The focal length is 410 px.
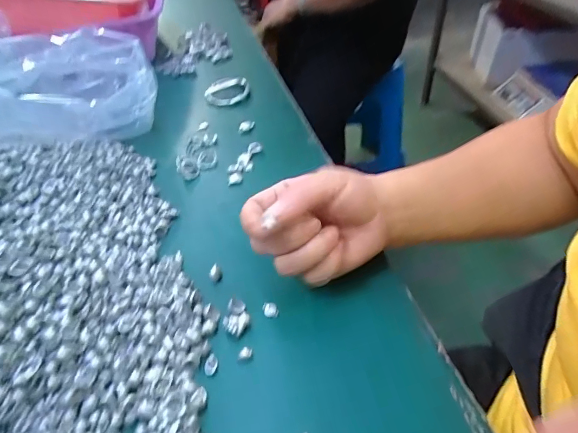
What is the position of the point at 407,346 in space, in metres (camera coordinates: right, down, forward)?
(0.080, 0.089, 0.285)

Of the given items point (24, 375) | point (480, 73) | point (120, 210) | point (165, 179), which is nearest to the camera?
point (24, 375)

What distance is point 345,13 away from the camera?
88.2 centimetres

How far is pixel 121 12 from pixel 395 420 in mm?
611

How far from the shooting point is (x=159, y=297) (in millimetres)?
300

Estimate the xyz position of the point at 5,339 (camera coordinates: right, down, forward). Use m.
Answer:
(-0.185, 0.080, 0.252)

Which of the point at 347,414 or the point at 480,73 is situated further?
the point at 480,73

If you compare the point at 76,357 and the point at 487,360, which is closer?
the point at 76,357

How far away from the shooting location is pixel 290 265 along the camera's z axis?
0.274 m

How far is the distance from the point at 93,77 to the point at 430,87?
1524 mm

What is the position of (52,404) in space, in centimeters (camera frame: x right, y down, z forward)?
(-14.8, 11.8, 24.3)

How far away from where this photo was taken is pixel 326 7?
84.6 centimetres

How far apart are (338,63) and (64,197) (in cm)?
82.5

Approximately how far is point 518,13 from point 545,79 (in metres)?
0.242

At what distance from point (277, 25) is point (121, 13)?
14.97 inches

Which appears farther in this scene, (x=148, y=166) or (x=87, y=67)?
(x=87, y=67)

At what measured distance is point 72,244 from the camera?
0.320 metres

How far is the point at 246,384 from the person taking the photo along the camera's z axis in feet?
0.870

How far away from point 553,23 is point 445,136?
50.6cm

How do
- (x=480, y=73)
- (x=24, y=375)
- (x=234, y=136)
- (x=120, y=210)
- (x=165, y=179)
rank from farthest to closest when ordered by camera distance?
(x=480, y=73) > (x=234, y=136) > (x=165, y=179) > (x=120, y=210) > (x=24, y=375)

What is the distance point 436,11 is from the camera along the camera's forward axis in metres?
1.581

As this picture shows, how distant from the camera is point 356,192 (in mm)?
281

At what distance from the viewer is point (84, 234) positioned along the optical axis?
33.3 centimetres
